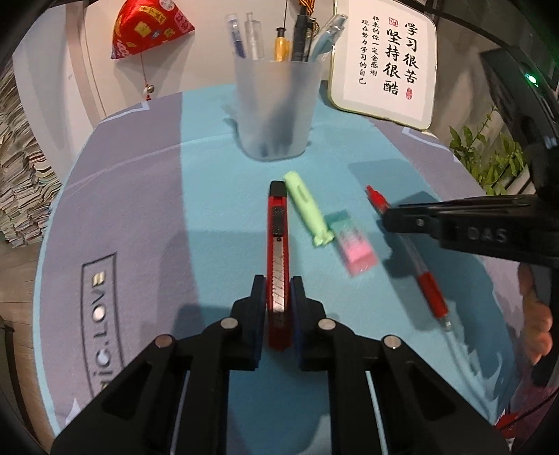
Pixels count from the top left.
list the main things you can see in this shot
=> frosted cup of pens, red stick-like tool, light green stick, pink and teal block, red and white pen-like item, white sign with Chinese text, red bag, plant, black gripper
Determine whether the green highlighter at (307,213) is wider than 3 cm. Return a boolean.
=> False
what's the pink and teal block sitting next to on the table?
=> the light green stick
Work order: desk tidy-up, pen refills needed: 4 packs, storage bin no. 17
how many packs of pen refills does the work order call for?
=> 4 packs
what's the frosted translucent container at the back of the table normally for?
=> holding pens and other stationery
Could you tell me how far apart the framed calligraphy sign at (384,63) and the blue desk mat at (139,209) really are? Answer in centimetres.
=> 37.3
